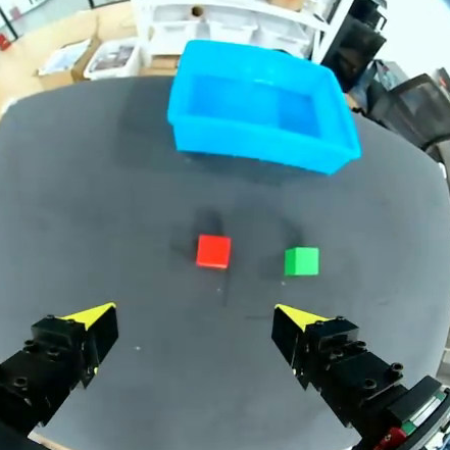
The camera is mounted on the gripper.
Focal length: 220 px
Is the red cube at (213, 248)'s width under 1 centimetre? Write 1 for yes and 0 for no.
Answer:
0
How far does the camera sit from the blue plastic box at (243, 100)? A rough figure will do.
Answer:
Estimated at 28 centimetres.
